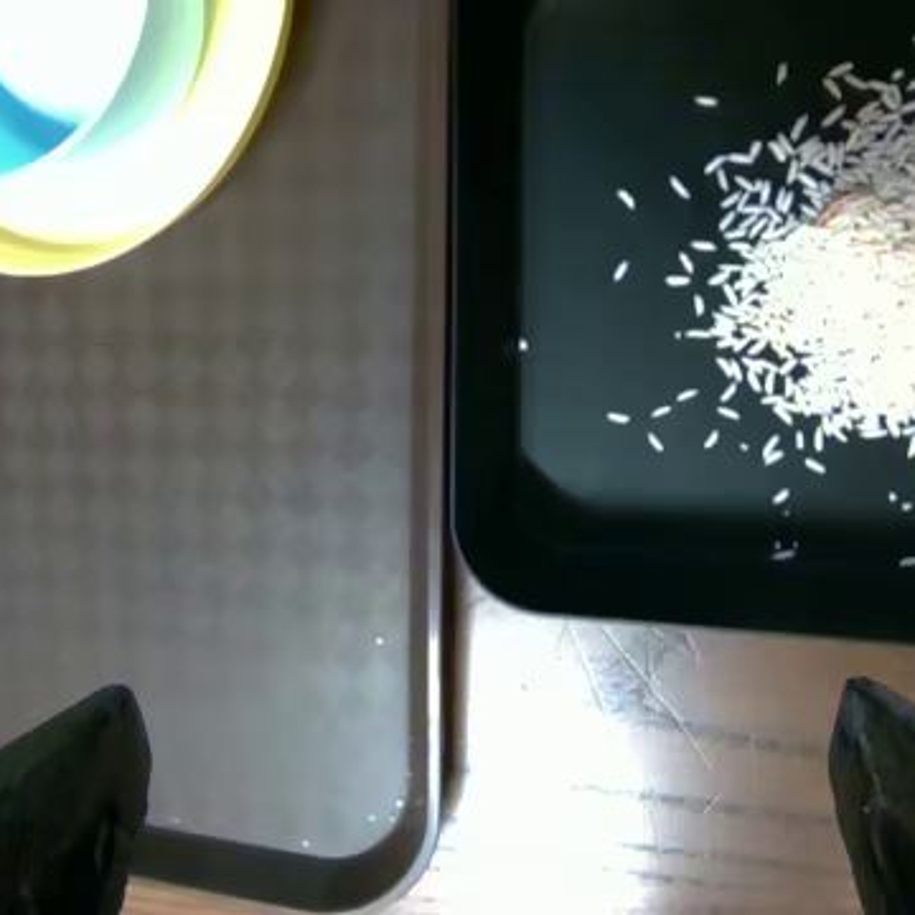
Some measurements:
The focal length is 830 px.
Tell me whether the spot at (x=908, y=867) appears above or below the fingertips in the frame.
below

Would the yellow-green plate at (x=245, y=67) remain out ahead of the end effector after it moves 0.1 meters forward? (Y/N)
Y

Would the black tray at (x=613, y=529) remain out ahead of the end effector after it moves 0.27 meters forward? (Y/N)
N

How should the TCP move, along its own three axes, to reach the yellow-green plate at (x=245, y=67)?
left 7.2 centimeters, up 7.4 centimeters, forward 21.0 centimeters

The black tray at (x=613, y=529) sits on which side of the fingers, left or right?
right

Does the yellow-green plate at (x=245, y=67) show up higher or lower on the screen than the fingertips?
higher

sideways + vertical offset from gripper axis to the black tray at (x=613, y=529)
right 4.2 centimeters, down 5.5 centimeters

